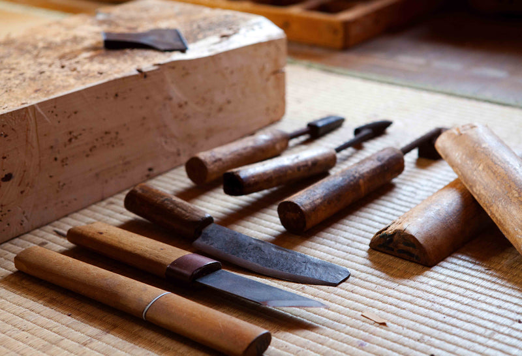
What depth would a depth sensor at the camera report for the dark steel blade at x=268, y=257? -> 79.8 cm.
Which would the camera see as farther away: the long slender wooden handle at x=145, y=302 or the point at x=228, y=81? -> The point at x=228, y=81.
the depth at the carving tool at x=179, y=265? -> 76.3 cm.
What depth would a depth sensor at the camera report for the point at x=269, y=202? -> 92.5 cm.
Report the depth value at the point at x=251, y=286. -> 75.1 cm.
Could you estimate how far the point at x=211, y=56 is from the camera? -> 100.0 cm.
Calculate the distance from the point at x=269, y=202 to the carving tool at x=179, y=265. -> 18.6 cm.
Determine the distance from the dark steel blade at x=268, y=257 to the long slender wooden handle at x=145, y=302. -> 12.3 cm.
